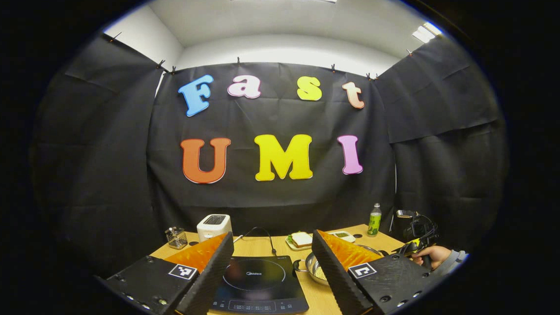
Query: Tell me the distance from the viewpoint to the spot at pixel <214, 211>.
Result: Roughly 78.2 centimetres.
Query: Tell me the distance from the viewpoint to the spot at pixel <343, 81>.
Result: Roughly 107.5 centimetres.
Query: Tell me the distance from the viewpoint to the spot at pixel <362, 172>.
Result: Roughly 92.8 centimetres.
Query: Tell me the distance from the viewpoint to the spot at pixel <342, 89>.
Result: Roughly 105.7 centimetres.
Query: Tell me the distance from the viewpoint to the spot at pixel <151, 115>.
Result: Roughly 76.1 centimetres.
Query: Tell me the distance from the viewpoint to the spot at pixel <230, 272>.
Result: Roughly 33.3 centimetres.
